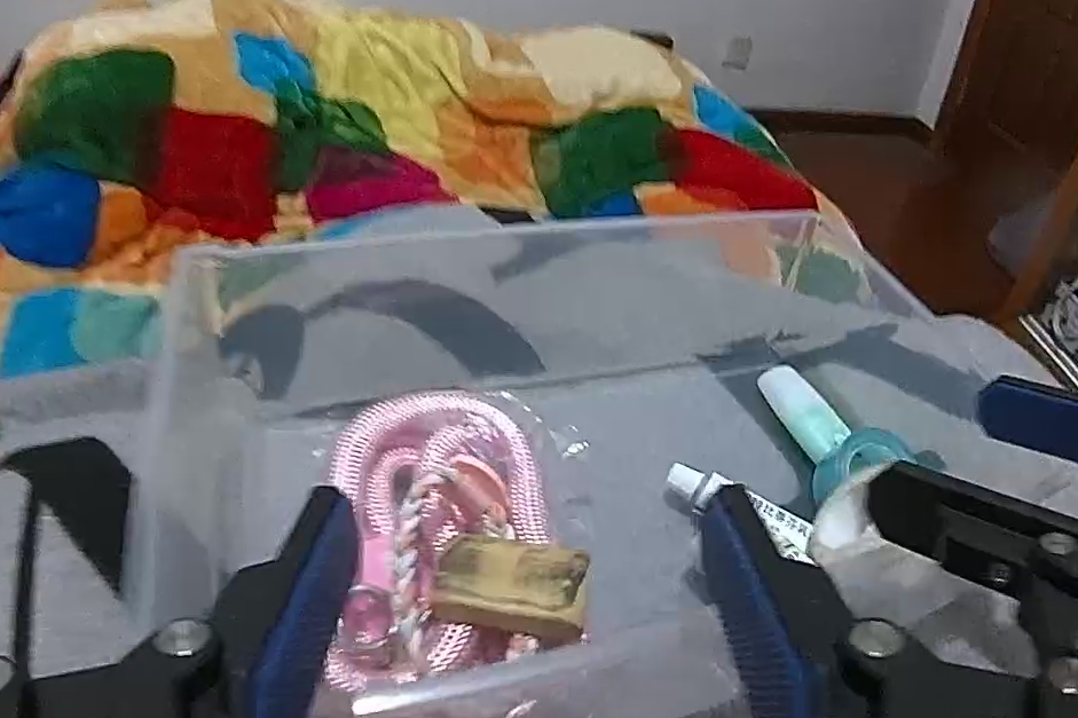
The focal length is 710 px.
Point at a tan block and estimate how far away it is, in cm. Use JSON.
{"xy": [516, 585], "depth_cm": 16.8}
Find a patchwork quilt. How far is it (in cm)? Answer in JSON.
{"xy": [327, 132], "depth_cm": 67.0}
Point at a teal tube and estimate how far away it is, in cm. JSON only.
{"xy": [807, 411], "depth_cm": 26.7}
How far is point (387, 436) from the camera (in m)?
0.220
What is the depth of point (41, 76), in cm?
50.6
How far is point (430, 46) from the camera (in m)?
0.750
